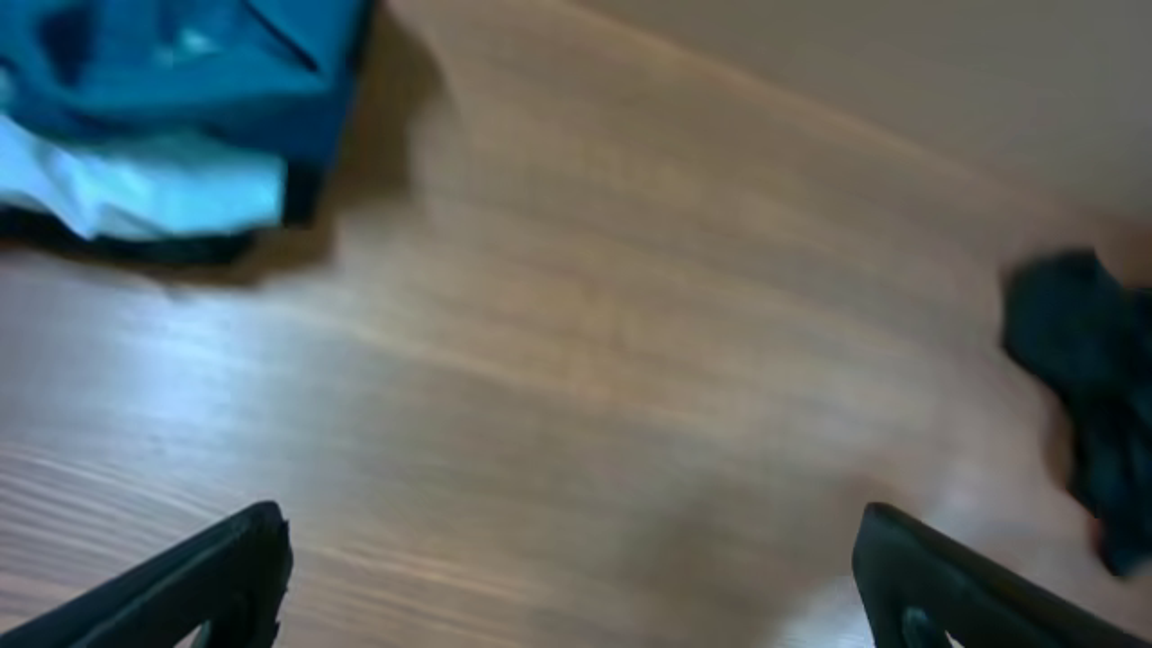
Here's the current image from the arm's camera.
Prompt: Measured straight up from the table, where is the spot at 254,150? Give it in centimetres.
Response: 7.9

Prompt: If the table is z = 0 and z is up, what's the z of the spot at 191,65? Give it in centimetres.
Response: 12.4

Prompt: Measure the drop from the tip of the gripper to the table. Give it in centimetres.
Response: 35.3

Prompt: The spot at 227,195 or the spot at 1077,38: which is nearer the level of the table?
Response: spot at 227,195

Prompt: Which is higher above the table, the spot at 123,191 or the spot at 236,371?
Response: spot at 123,191

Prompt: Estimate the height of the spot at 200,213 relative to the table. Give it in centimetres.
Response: 7.3

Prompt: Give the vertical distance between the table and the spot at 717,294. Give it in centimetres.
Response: 0.0

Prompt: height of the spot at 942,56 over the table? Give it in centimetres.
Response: 10.4

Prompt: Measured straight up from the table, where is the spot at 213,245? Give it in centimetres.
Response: 4.6

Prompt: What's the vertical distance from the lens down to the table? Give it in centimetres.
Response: 45.1

